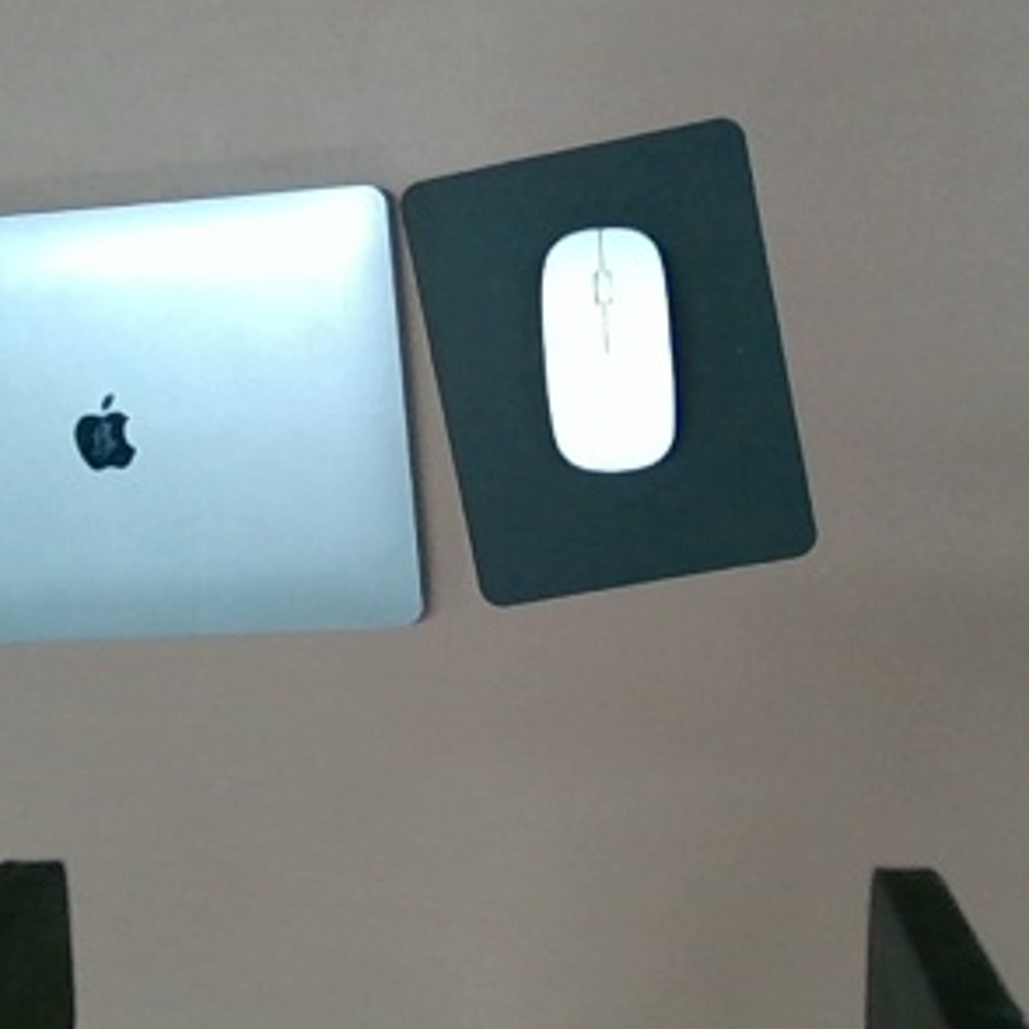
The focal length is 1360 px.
- the white mouse end-to-end length: 11cm
- the white mouse width: 6cm
